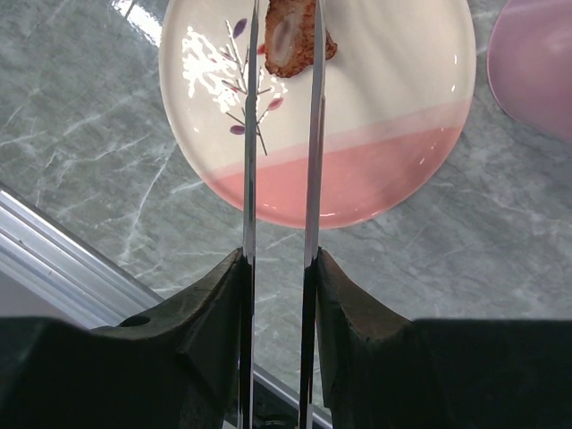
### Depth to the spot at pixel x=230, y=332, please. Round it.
4 inches

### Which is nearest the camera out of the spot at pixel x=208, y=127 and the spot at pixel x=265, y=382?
The spot at pixel x=208, y=127

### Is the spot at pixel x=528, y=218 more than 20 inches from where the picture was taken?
Nope

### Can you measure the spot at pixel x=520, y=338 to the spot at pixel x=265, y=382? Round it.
16 inches

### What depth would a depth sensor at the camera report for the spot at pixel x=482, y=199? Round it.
11 inches

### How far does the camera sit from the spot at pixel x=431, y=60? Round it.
9 inches

